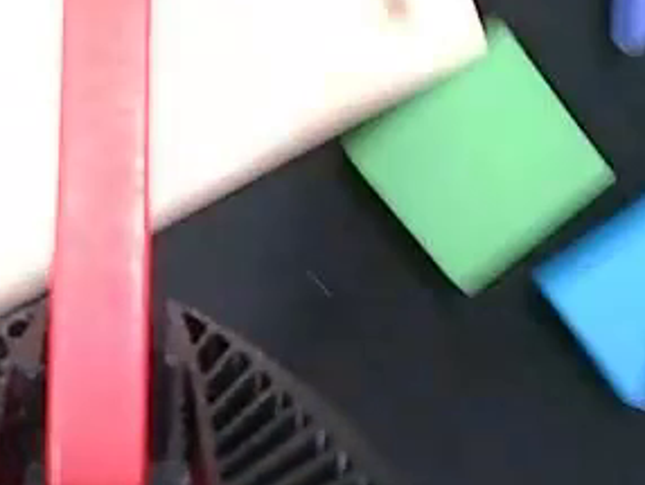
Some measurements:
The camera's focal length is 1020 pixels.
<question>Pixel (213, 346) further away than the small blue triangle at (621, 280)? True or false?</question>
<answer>False</answer>
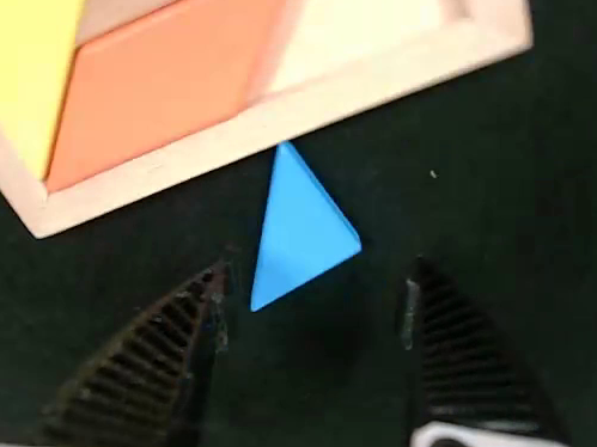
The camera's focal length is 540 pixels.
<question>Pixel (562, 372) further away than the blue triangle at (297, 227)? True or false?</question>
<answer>True</answer>
